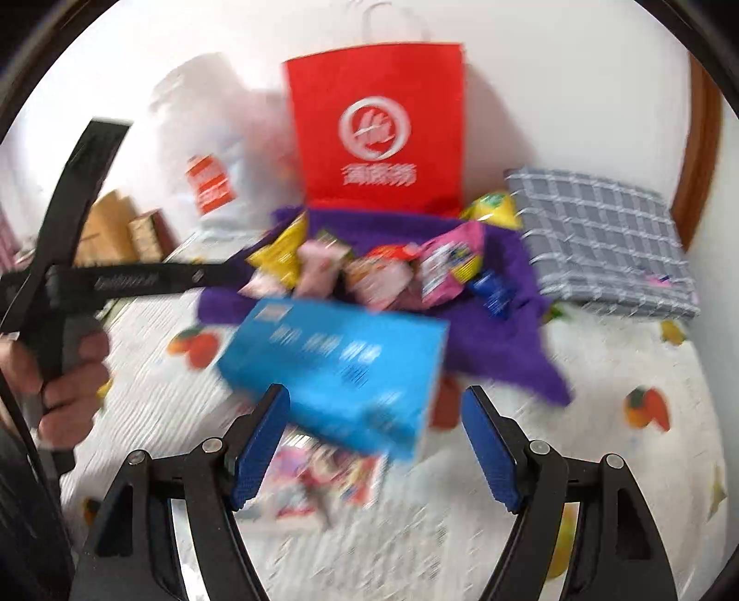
How much farther from the viewer is point (591, 253) than point (342, 331)? Roughly is fine. Reply in plain English. The additional distance from the camera to point (591, 253), beyond point (342, 331), is 9cm.
Which is closer to the camera if you compare point (496, 525) and point (440, 156)? Reply in plain English. Point (496, 525) and point (440, 156) differ in depth, and the closer of them is point (496, 525).
Which is closer to where the photo was taken from, point (422, 140) or point (507, 337)? Reply in plain English. Checking point (422, 140) against point (507, 337), the one with less depth is point (507, 337).
please estimate depth for point (462, 347)
Roughly is fine. Reply in plain English. In camera coordinates, point (462, 347) has a depth of 21cm.
Can you estimate how far point (342, 331) is from point (591, 253)? Roughly is fine. Reply in plain English. The straight-line distance between point (591, 253) and point (342, 331) is 33cm.
How far apart are point (422, 140) and point (440, 156) in real space, point to point? Roughly is fine. Reply in plain English. Point (440, 156) lies at a distance from point (422, 140) of about 3cm.
Point (496, 525) and point (462, 347): distance? Roughly is fine. Reply in plain English. Measured in 3D, the distance from point (496, 525) to point (462, 347) is 14cm.
